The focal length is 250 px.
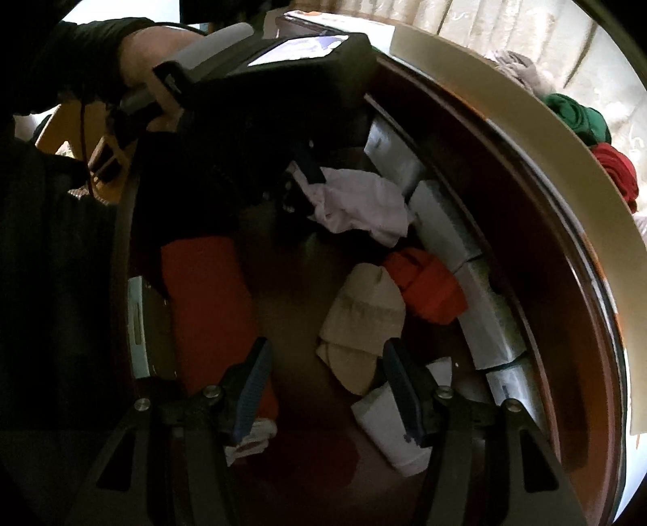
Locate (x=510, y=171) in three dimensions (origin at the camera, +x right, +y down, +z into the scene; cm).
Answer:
(8.9, -5.2, 8.7)

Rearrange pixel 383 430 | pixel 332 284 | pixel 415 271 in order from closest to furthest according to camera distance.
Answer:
1. pixel 383 430
2. pixel 415 271
3. pixel 332 284

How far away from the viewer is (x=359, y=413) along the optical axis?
170 mm

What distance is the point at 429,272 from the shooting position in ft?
0.612

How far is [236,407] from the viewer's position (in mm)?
68

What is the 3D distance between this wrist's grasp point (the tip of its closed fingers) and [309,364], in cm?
7.4

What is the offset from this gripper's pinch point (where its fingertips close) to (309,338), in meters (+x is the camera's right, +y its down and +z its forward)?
(-0.015, 0.013, 0.073)

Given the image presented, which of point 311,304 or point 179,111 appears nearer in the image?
point 179,111

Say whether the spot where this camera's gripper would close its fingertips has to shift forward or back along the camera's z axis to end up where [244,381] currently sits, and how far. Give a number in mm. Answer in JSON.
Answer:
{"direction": "back", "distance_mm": 48}

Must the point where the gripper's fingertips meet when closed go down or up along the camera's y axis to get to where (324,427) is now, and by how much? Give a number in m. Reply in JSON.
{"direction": "down", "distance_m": 0.081}

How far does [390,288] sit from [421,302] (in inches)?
1.09

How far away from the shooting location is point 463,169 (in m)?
0.116

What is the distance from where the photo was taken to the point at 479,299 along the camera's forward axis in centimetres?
18.1

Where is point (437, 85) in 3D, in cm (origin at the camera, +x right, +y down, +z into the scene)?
(6.9, -11.9, 10.7)

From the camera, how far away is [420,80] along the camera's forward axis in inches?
4.62

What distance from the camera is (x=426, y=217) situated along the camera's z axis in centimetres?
22.8

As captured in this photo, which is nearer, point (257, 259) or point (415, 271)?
point (415, 271)

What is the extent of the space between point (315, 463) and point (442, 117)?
256mm

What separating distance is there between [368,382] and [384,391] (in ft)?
0.051

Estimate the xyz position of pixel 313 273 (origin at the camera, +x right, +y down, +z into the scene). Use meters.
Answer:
(-0.011, -0.005, 0.227)

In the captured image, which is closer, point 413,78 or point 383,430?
point 413,78

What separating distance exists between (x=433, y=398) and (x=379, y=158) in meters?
0.270

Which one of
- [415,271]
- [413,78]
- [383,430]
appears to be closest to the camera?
[413,78]

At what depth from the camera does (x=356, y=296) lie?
19.0cm

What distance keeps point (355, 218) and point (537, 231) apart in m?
0.153

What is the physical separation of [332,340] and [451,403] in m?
0.128

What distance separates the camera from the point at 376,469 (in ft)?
0.512
